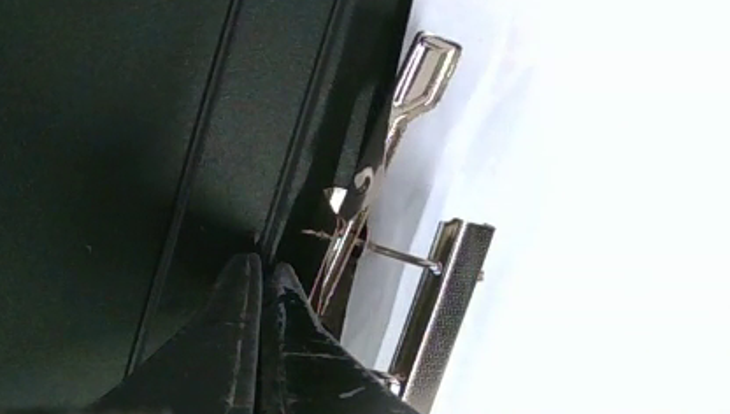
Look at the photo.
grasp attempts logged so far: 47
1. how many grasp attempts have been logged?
47 grasp attempts
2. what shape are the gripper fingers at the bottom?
they taper up to narrow, rounded tips.
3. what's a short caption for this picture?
gripper near shiny metal hardware
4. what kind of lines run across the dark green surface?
straight, roughly parallel grooves
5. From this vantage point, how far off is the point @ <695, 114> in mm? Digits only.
186
